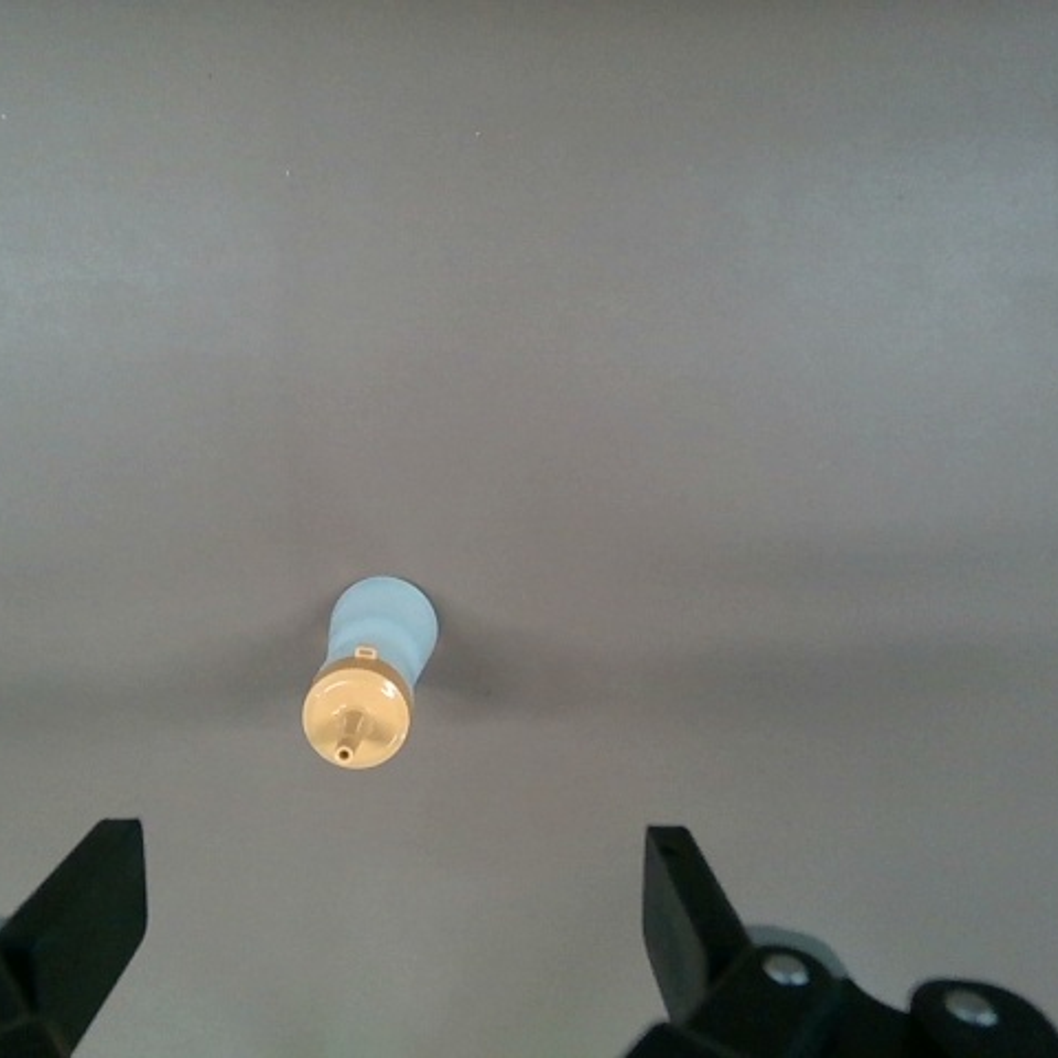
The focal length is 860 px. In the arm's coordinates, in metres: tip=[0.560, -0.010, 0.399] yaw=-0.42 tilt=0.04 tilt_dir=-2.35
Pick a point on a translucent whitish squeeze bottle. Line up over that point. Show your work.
Translucent whitish squeeze bottle: at (386, 618)
Where the gripper would land: (444, 528)
Gap right in the image ≈ -0.032 m
Gap up in the image ≈ -0.042 m
Image right, in the arm's axes = (cos(yaw), sin(yaw)) = (cos(-0.42), sin(-0.42)) = (0.913, -0.408)
Image up, in the arm's axes = (-sin(yaw), cos(yaw)) = (0.408, 0.913)
Move = gap right × image right + gap up × image up = -0.032 × (0.913, -0.408) + (-0.042) × (0.408, 0.913) = (-0.046, -0.025) m
Target = tip + move = (0.560, -0.010) + (-0.046, -0.025) = (0.514, -0.035) m
Distance to move = √((-0.046)² + (-0.025)²) = 0.052 m
Lined up already (within 0.02 m)? 0.052 ≥ 0.02, so no
